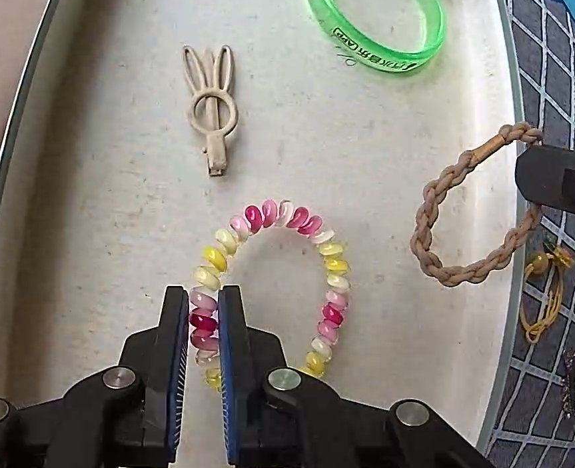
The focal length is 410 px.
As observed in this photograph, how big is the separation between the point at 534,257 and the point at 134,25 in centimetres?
24.6

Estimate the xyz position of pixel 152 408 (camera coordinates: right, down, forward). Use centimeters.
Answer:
(-2.5, 3.5, 7.3)

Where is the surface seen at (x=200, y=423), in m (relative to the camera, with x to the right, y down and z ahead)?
(-0.032, 0.077, 0.151)

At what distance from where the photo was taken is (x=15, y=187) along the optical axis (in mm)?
112

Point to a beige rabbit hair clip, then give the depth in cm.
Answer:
(210, 108), 15.2 cm

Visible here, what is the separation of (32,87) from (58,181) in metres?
0.040

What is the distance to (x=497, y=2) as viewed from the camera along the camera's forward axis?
0.605 feet

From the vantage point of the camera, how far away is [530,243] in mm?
220

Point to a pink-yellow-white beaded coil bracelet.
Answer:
(332, 262)

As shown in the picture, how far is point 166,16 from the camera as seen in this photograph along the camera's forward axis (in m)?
0.152

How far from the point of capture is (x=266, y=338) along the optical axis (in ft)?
0.336

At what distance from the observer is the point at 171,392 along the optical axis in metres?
0.079

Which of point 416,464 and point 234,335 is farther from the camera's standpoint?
point 234,335

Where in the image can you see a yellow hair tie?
[540, 291]

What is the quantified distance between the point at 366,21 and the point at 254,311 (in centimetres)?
14.6

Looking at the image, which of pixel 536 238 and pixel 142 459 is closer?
pixel 142 459

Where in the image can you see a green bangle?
(372, 11)

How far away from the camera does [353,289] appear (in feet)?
0.567

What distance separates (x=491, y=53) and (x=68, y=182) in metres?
0.220

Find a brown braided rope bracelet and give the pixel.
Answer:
[440,188]

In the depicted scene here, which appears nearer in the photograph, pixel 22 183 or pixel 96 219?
pixel 22 183

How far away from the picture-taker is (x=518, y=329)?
0.702 ft
